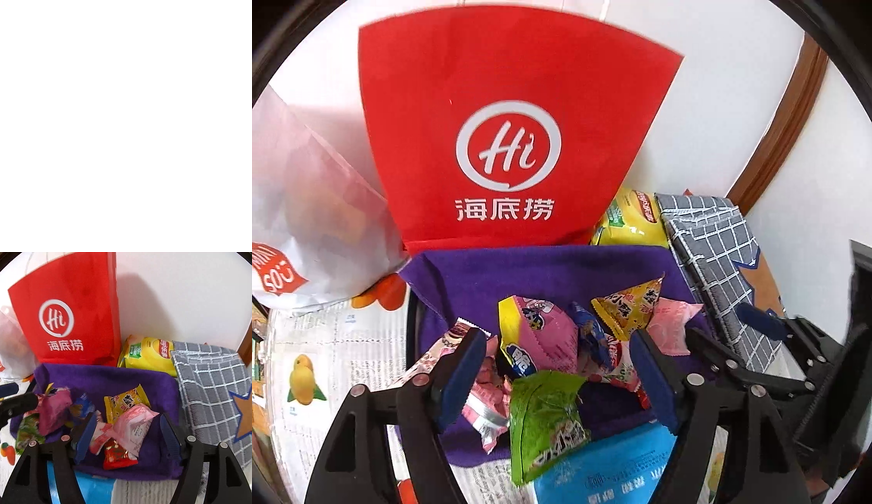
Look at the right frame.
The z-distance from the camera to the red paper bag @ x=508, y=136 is 15.6 centimeters.
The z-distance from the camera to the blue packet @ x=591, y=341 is 22.2 centimeters.
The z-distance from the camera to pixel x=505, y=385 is 16.8 centimeters.
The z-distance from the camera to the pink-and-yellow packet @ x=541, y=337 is 17.5 centimeters.
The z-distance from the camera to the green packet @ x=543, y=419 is 12.7 centimeters.
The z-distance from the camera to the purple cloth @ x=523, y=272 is 27.6 centimeters.
